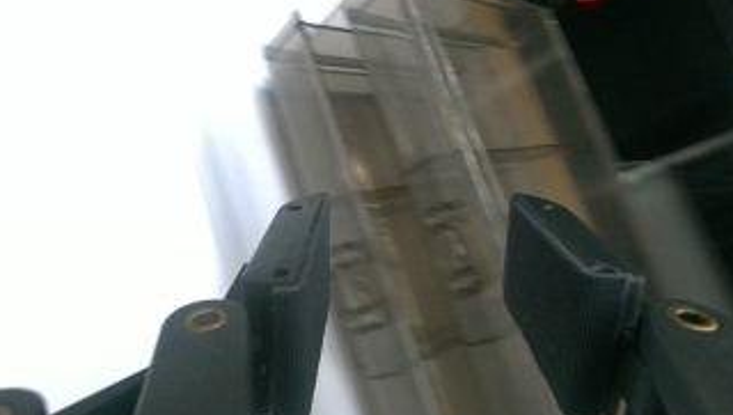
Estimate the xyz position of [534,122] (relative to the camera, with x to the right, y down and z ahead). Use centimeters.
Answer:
(9.0, -4.5, 26.4)

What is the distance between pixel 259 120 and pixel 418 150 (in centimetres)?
9.9

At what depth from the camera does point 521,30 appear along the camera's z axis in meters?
0.26

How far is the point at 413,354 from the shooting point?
0.689ft

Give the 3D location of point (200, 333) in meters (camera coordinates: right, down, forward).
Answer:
(-0.021, 0.016, 0.064)

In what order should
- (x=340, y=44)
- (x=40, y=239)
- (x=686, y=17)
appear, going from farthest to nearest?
(x=686, y=17)
(x=340, y=44)
(x=40, y=239)

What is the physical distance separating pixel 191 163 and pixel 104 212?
44mm

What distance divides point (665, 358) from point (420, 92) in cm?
14.6

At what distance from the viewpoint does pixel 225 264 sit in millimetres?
217

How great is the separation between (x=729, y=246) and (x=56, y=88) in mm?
1532

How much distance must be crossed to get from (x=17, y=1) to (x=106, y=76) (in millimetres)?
44

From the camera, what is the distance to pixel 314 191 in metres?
0.24

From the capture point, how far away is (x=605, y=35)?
1381 mm

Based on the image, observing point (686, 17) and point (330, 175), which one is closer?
point (330, 175)

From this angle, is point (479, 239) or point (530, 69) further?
point (530, 69)

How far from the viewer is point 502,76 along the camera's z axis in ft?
0.85

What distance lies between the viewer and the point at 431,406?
20.6 centimetres

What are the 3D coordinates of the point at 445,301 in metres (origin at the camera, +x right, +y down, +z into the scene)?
(0.031, 0.036, 0.194)

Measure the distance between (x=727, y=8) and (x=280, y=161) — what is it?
138.2 centimetres

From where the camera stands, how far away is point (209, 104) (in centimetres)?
24.1

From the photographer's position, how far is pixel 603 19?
4.528ft

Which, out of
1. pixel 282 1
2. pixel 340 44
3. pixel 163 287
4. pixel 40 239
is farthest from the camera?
pixel 282 1

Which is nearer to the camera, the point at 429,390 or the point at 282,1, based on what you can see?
the point at 429,390
